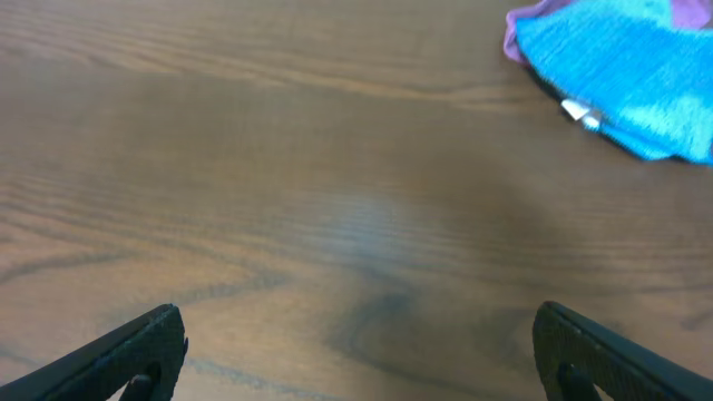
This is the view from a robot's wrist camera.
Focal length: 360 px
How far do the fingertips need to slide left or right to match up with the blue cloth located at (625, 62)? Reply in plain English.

The arm's lateral step to align the jaws with the blue cloth located at (625, 62) is 204 millimetres right.

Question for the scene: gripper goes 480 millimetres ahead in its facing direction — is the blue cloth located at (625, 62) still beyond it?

nope

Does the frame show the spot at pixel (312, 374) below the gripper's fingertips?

Yep.

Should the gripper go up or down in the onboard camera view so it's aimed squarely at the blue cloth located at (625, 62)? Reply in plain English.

To be aimed dead at the blue cloth located at (625, 62), I should move in my camera view up.

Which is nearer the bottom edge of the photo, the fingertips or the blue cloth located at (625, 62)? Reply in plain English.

The fingertips are nearer the bottom of the photo than the blue cloth located at (625, 62).

